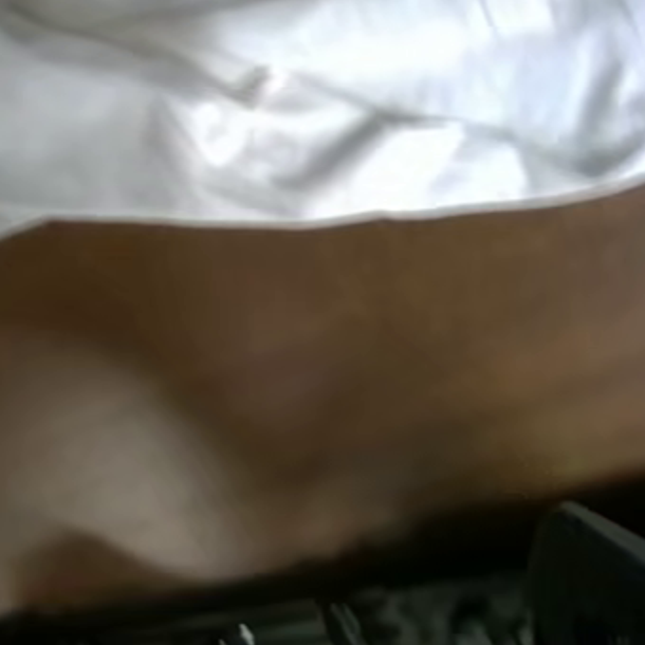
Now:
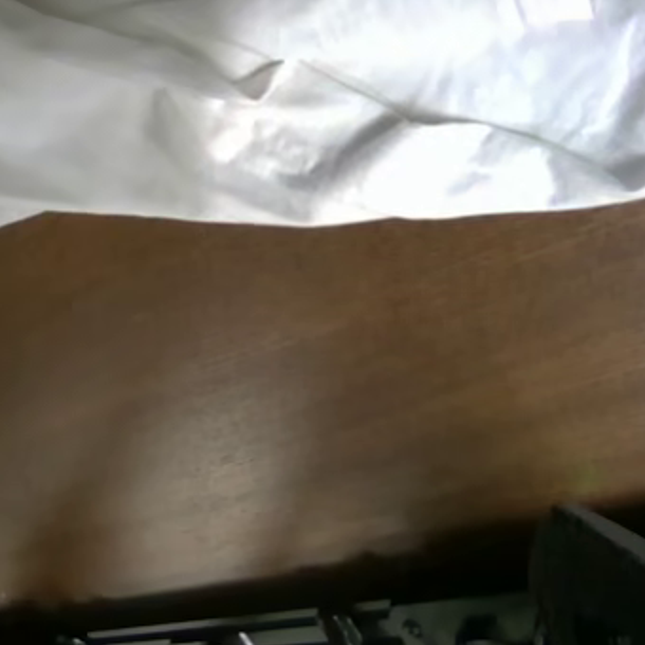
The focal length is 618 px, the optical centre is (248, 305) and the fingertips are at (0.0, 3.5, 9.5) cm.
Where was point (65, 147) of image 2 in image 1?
[67, 156]
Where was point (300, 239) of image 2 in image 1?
[292, 244]
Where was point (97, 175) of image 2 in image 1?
[98, 182]
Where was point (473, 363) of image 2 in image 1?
[457, 355]
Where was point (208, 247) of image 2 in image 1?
[203, 254]
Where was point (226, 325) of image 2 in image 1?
[222, 326]
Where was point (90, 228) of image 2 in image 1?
[89, 238]
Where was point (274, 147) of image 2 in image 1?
[265, 151]
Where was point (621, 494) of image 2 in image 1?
[602, 474]
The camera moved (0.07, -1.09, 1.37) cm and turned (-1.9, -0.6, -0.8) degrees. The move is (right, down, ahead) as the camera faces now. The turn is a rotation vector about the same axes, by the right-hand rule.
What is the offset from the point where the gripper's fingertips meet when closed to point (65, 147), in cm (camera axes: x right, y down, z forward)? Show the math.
Same point in image 1: (67, 156)
Lens distortion: small
Corrected for the turn = (67, 156) rotated by (1.9, 0.6, 0.8) degrees = (75, 132)
Parallax in y = 132 − 147 = -15 px
Pixels from centre = 132 − 305 = -173 px
Depth = (focal length × move down − pixels from centre × move ahead) / parallax = (618 × (-1.09) − (-173) × 1.37) / (-15) = (-673.62 − (-237.01)) / (-15) = -436.61 / (-15) = 29.1 cm
Right of the camera = (x − centre x) × depth / focal length = (65 − 248) × 29.1 / 618 = -8.6 cm
Down from the camera = (y − centre y) × depth / focal length = (147 − 305) × 29.1 / 618 = -7.4 cm
Offset = (right, down, depth) − fingertips = (-8.6, -7.4, 29.1) − (0.0, 3.5, 9.5) = (-8.6, -10.9, 19.6) cm
Between the fingers? no
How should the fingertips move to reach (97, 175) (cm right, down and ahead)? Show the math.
Same point in image 1: (98, 182)
Lens distortion: small
Corrected for the turn = (98, 182) rotated by (1.9, 0.6, 0.8) degrees = (106, 159)
Parallax in y = 159 − 175 = -16 px
Pixels from centre = 159 − 305 = -146 px
Depth = (focal length × move down − pixels from centre × move ahead) / parallax = (618 × (-1.09) − (-146) × 1.37) / (-16) = (-673.62 − (-200.02)) / (-16) = -473.6 / (-16) = 29.6 cm
Right of the camera = (x − centre x) × depth / focal length = (97 − 248) × 29.6 / 618 = -7.2 cm
Down from the camera = (y − centre y) × depth / focal length = (175 − 305) × 29.6 / 618 = -6.2 cm
Offset = (right, down, depth) − fingertips = (-7.2, -6.2, 29.6) − (0.0, 3.5, 9.5) = (-7.2, -9.7, 20.1) cm
Between the fingers? no
